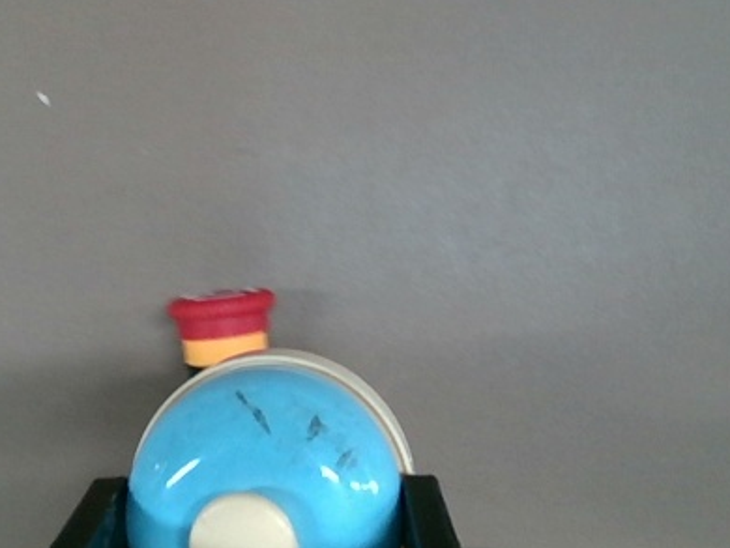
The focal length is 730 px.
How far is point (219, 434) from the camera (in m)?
0.141
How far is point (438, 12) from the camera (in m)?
0.287
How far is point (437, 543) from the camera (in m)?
0.127
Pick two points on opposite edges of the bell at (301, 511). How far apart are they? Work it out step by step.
Actual span ≈ 5.4 cm
Edge pixels: (130, 488), (397, 524)
Apparent span = √((397 − 130)² + (524 − 488)²) = 269 px
